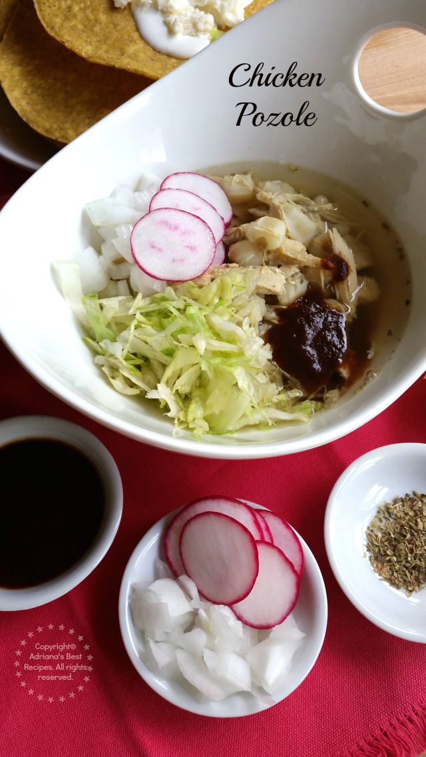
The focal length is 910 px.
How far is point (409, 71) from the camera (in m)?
0.44
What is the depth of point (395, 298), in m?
0.40
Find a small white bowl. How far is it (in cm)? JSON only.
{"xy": [236, 702], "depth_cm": 35.7}
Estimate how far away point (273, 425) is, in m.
0.35
